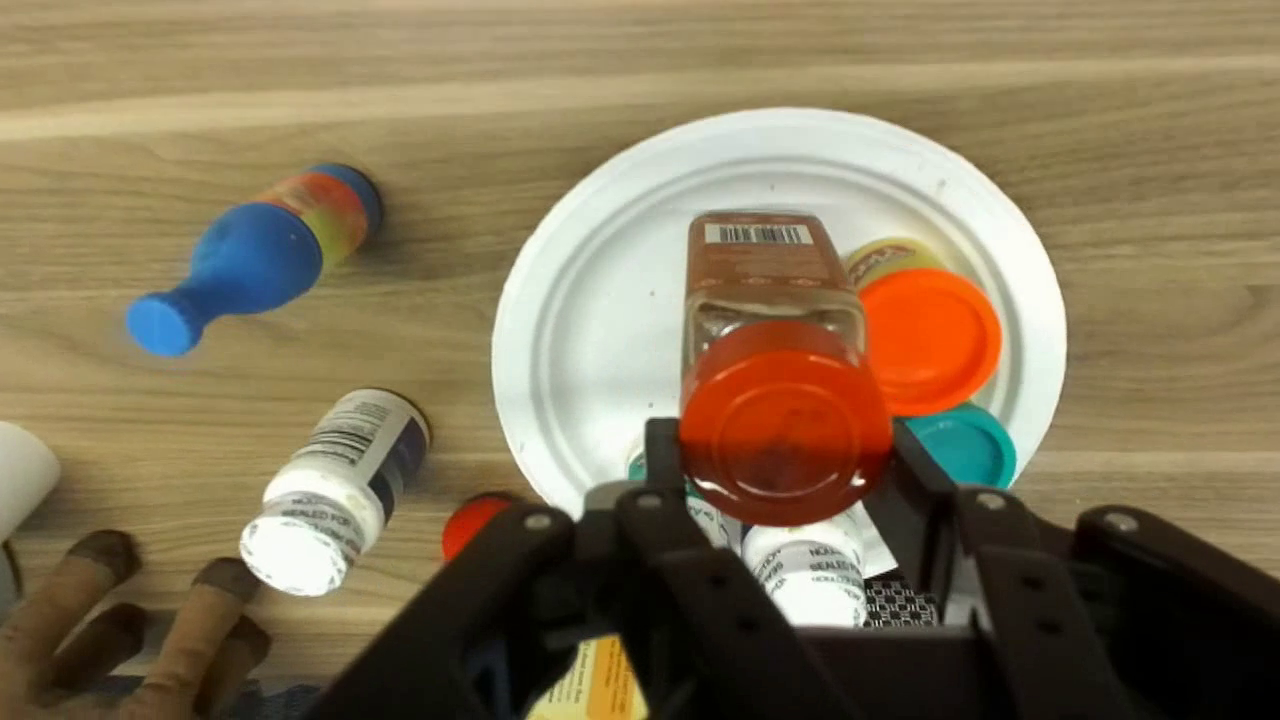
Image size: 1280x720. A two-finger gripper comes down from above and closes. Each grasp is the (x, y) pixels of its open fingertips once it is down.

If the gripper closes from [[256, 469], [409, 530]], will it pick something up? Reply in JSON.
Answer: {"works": true}

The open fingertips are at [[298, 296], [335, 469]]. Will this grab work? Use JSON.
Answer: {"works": false, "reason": "finger_hits_object"}

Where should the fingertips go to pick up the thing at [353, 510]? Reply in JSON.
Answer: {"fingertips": [[254, 456], [407, 541]]}

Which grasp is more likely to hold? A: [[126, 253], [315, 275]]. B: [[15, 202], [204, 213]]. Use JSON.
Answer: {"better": "A", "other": "slips"}

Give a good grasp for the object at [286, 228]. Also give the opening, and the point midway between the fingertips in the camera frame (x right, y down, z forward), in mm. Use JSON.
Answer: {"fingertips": [[177, 218], [284, 331]], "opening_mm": 42, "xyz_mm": [-120, -26, 215]}

